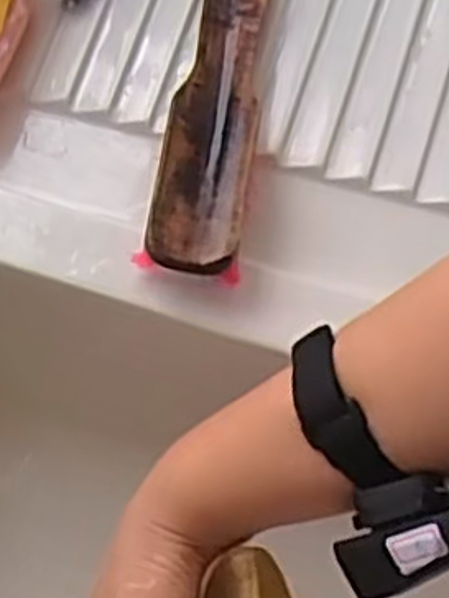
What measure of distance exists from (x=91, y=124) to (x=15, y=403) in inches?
7.81

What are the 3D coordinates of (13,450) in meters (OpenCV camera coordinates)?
(-0.146, 0.106, 0.672)

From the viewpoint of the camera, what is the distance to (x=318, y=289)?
531 mm

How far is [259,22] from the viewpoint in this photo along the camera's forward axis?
0.575m

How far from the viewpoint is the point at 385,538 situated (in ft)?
1.380

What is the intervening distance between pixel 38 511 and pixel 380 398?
34.8cm

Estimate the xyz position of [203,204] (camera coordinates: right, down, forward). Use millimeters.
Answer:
(-12, -48, 517)

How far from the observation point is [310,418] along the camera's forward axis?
1.403 feet

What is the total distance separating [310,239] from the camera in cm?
54.6

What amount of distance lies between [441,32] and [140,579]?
1.164 feet

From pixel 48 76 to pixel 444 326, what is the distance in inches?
12.02

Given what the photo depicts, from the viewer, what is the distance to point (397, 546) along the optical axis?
1.370ft

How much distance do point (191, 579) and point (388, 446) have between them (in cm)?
11.9

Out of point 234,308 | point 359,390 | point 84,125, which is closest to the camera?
point 359,390

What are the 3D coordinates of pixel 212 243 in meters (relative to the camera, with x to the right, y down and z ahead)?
(-0.006, -0.027, 0.501)

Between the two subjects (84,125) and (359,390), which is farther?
(84,125)

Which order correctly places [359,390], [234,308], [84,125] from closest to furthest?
[359,390]
[234,308]
[84,125]

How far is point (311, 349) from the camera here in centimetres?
43.8

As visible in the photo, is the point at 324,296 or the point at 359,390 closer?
the point at 359,390

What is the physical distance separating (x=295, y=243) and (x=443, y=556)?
0.197 metres

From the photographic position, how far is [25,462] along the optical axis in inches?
26.64

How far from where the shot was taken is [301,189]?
55.8 centimetres

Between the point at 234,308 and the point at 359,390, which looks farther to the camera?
the point at 234,308
